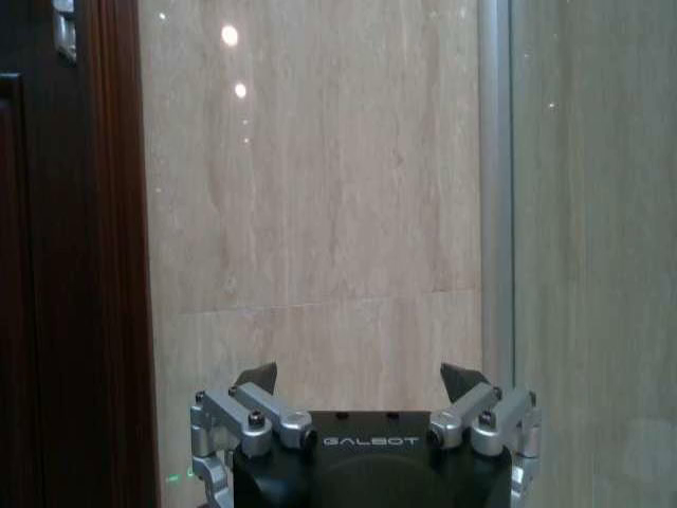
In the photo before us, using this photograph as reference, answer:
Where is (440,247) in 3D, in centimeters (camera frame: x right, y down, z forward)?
(15.7, -1.5, 54.9)

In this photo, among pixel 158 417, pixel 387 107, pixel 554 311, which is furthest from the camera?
pixel 554 311

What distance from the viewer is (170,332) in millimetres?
466

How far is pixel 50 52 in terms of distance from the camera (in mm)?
502

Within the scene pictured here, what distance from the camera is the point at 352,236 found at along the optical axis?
20.37 inches

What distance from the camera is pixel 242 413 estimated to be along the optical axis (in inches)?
5.38

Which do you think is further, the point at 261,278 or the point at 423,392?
the point at 423,392

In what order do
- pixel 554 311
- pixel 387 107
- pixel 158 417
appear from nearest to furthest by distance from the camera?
pixel 158 417 → pixel 387 107 → pixel 554 311

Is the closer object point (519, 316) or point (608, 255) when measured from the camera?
point (519, 316)

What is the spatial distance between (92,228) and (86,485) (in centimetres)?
33.3

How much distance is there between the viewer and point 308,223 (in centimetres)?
50.2

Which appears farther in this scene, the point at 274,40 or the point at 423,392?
the point at 423,392

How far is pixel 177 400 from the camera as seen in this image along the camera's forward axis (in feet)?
1.543

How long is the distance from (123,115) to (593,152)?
0.736 metres

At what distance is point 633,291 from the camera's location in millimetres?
620

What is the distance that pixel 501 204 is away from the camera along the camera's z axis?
53.0cm

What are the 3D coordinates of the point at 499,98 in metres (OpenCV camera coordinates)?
(0.244, -0.188, 0.529)

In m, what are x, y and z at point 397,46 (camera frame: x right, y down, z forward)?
(0.083, -0.247, 0.523)

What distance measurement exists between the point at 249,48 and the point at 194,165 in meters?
0.145

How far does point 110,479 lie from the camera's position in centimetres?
44.1

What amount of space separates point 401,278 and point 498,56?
0.985 feet

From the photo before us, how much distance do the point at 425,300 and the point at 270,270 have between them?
0.246m

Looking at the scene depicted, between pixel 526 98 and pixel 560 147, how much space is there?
110 mm
